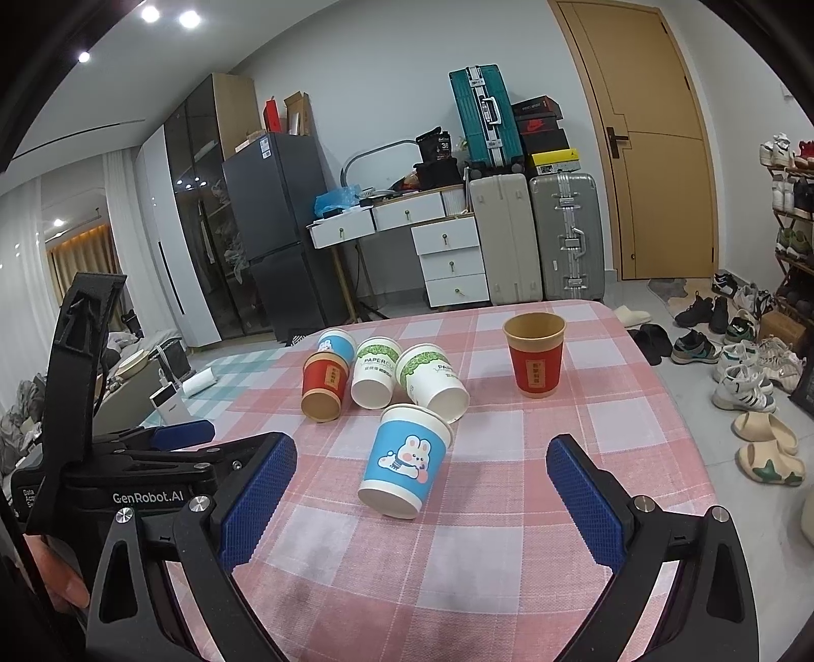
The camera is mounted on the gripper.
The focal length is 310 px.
Q1. If each object's y is its pixel distance from the top edge of the image, which is nearer zero, the blue-and-white cartoon cup at [413, 437] or the red cup at [527, 329]?
A1. The red cup

Q2. Would turning the camera to the left make the fridge at [275, 180] drift toward the edge of the frame?
A2. No

Q3. Is the adjoining teal checked cloth at [235, 370] farther from the right or left edge of the photo?
A3. Right

